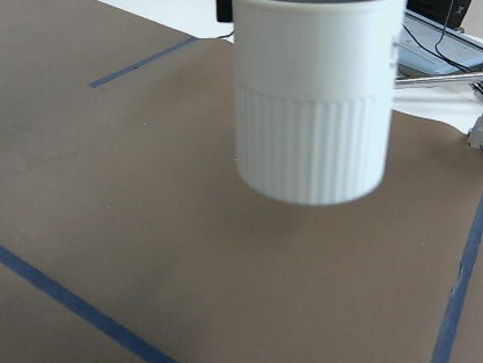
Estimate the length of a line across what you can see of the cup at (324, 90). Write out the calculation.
Real size: about 8.7 cm
Edges: (235, 90), (392, 90)
Apparent size = 392 - 235 = 157 px
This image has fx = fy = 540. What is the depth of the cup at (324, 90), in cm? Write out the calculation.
Distance from the camera = focal length * real size / apparent size = 540 * 8.7 / 157 = 29.9 cm
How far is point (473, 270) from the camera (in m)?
0.41
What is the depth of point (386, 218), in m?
0.45
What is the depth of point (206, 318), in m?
0.34
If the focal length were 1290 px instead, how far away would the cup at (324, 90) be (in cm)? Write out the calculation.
Distance from the camera = focal length * real size / apparent size = 1290 * 8.7 / 157 = 71.5 cm
